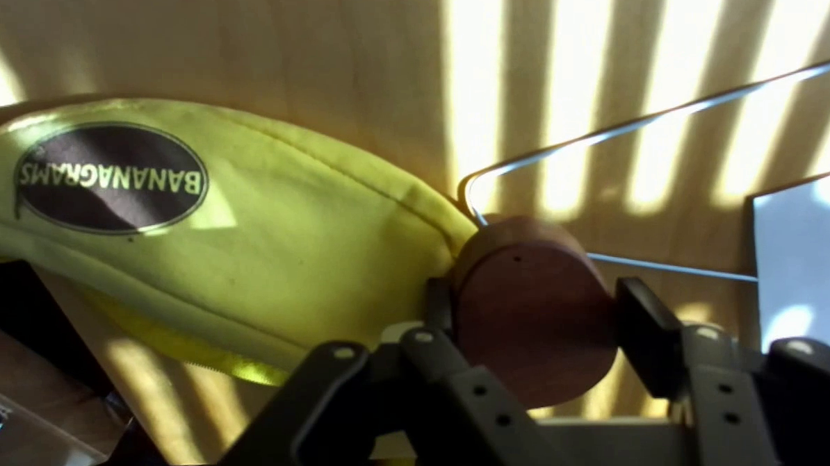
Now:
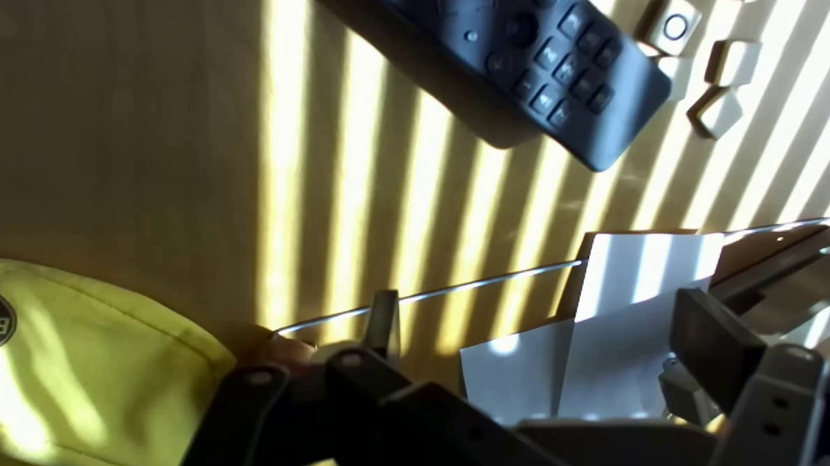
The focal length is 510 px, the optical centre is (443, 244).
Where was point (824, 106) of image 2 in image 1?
out of view
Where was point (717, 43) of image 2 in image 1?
out of view
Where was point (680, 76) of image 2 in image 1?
out of view
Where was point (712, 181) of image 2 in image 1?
out of view
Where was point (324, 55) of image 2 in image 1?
out of view
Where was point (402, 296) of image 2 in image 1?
[668, 108]
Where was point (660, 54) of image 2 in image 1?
out of view
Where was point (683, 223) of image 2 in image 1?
out of view
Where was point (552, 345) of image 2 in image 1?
out of view
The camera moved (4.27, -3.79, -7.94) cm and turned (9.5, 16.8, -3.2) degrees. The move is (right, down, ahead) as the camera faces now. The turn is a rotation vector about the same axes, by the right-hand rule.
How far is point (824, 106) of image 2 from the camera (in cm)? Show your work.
In image 1: out of view, so can't triangulate
Estimated depth ~ 26.0 cm
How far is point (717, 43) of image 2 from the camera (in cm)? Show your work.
In image 1: out of view, so can't triangulate
Estimated depth ~ 22.9 cm
